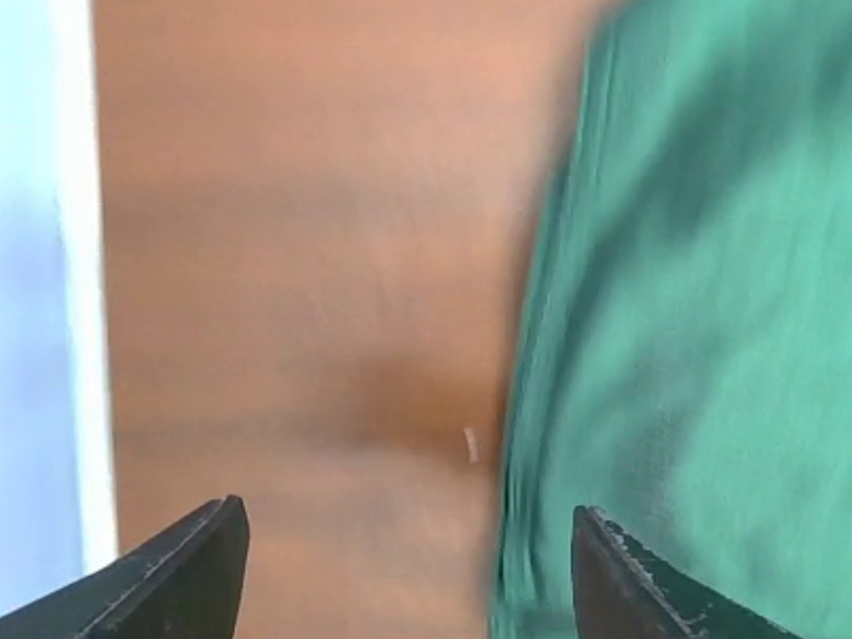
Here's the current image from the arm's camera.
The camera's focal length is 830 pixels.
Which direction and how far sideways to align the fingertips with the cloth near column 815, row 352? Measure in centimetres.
10.1 to the right

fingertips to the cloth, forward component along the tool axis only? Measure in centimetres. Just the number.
6.3

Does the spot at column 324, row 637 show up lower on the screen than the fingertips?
yes

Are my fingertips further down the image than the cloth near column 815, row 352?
yes

